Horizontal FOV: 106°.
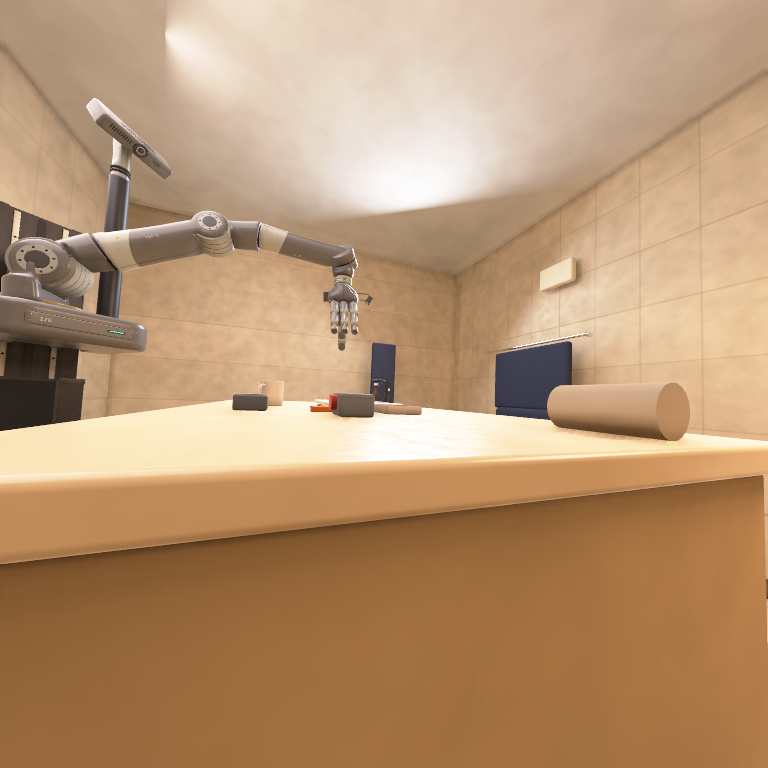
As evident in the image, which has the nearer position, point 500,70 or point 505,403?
point 500,70

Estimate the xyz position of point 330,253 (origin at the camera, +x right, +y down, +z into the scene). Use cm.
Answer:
(-17.6, -42.9, 93.4)

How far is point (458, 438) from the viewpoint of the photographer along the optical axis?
39.5cm

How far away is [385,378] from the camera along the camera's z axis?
3.363m

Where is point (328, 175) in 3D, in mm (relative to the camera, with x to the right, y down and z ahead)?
(-454, -1706, 2324)

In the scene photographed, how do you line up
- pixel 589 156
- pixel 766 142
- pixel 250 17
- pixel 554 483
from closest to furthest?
1. pixel 554 483
2. pixel 250 17
3. pixel 766 142
4. pixel 589 156

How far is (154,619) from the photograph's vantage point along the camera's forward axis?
200 millimetres

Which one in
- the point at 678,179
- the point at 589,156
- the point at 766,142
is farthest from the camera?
the point at 589,156

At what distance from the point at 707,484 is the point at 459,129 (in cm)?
233.7

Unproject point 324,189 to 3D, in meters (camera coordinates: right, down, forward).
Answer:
(-0.520, -1.701, 2.484)

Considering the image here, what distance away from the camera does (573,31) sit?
4.483 feet

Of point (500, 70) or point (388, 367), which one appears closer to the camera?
point (500, 70)

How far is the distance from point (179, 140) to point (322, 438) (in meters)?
2.873

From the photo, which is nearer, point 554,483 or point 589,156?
point 554,483

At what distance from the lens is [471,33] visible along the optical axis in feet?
4.560

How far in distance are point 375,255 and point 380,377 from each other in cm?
157.5

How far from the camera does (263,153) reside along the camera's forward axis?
2137 millimetres

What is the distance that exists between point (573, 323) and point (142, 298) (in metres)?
3.995

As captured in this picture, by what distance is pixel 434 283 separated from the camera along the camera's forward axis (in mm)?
3941

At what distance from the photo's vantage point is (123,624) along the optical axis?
194mm

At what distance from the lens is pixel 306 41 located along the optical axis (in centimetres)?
144.8

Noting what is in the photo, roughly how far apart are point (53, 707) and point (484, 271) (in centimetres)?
397.1

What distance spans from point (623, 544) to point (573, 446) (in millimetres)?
155
